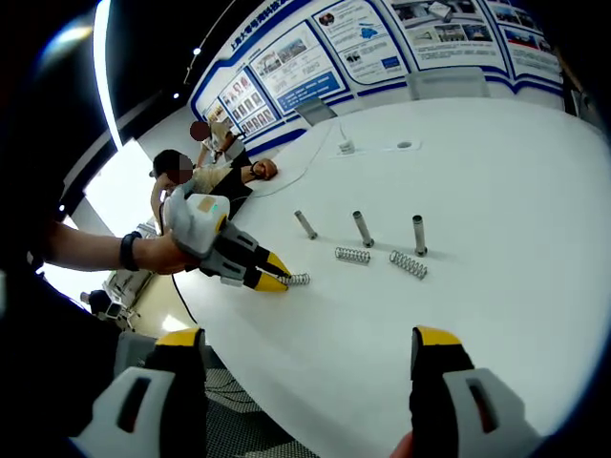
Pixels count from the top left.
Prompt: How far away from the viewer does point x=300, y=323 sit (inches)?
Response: 9.4in

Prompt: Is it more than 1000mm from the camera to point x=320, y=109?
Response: Yes

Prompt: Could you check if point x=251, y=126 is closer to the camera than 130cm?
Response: No

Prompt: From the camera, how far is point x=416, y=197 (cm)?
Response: 29.2cm

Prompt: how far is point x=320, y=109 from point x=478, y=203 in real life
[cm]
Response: 209.9cm

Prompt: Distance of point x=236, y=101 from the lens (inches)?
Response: 106.9in

